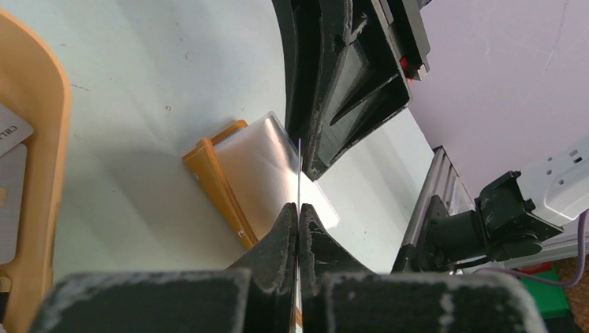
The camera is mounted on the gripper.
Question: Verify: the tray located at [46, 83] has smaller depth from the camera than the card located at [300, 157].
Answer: yep

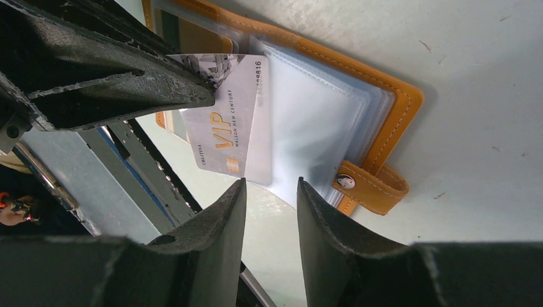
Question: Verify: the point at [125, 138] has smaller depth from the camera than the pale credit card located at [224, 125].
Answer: nope

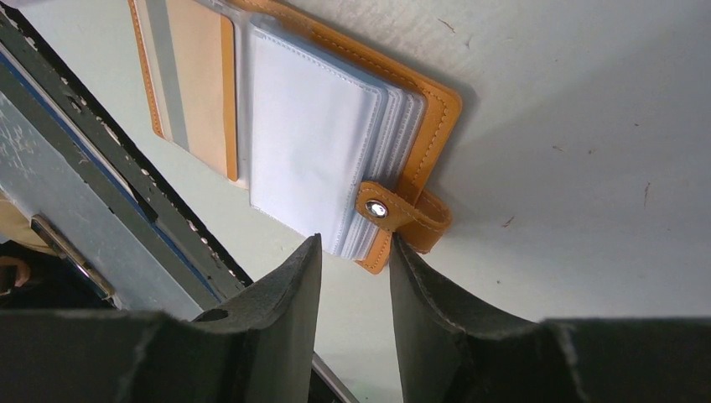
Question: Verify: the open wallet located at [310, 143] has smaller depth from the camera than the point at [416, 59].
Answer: nope

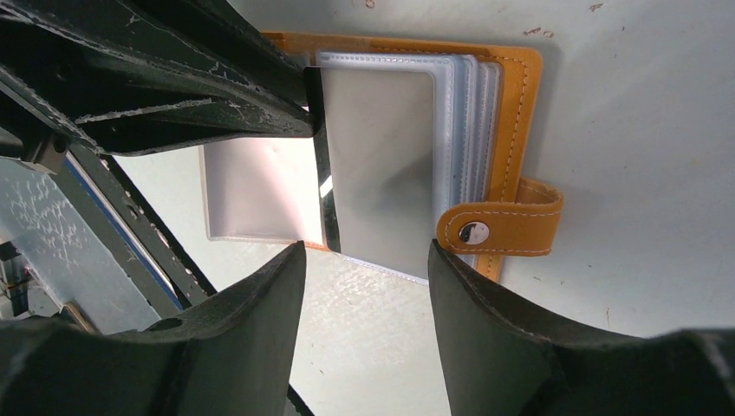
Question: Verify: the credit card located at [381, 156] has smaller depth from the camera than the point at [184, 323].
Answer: nope

